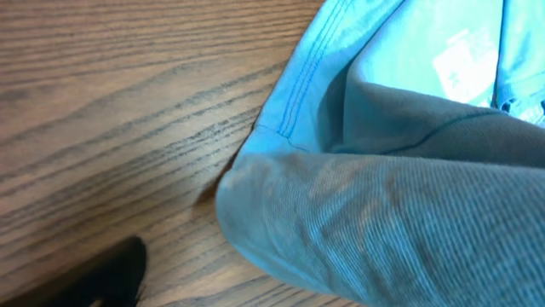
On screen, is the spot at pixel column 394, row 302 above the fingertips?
No.
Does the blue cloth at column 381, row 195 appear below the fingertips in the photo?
No.
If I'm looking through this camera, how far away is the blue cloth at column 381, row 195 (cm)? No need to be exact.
Estimated at 7cm.
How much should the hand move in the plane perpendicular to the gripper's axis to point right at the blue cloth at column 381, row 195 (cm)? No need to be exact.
Translate 3cm to the right and 3cm up.
